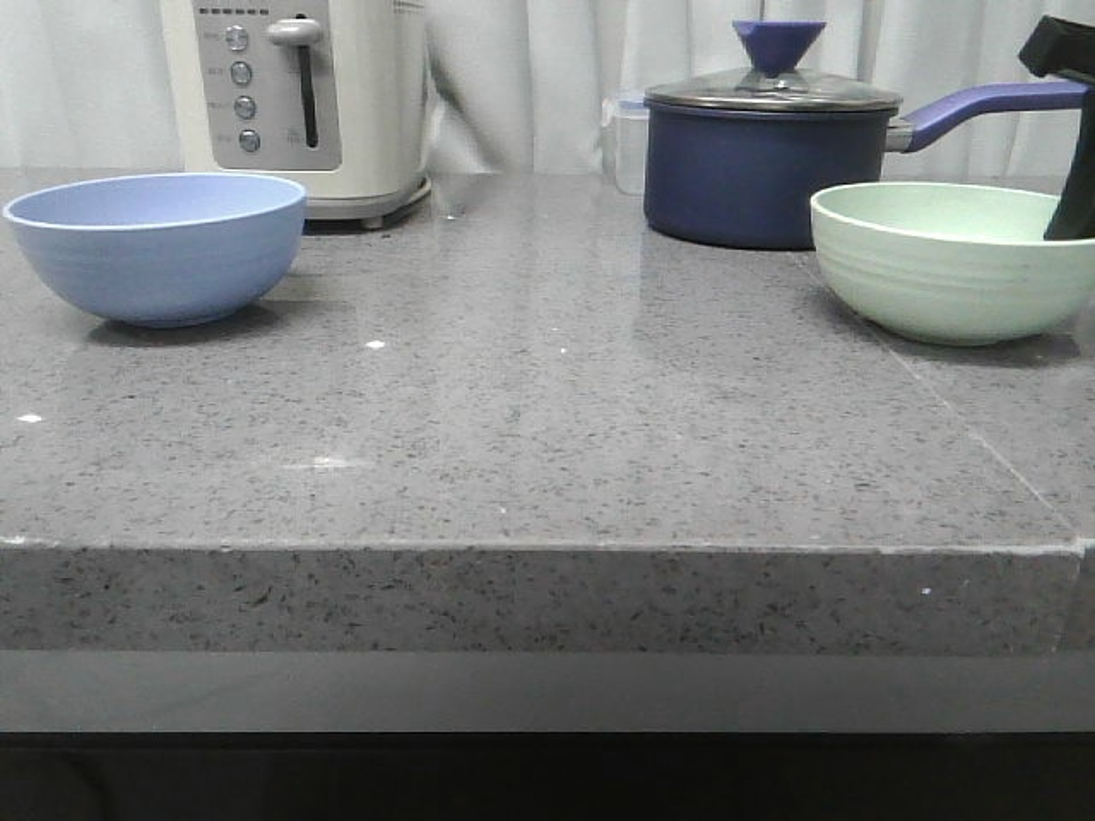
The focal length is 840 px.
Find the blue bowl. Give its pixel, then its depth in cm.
(134, 248), 35.6 cm
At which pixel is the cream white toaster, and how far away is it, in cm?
(327, 98), 54.3 cm
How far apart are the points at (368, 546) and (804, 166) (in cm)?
40.0
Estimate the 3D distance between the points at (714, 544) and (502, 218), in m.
0.696
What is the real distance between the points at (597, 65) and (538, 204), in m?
0.148
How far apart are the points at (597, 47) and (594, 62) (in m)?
0.016
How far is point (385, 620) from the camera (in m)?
0.253
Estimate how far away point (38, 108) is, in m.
0.811
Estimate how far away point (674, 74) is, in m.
0.800
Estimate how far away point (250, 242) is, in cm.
38.2
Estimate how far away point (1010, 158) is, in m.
0.824
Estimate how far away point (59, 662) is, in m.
0.283
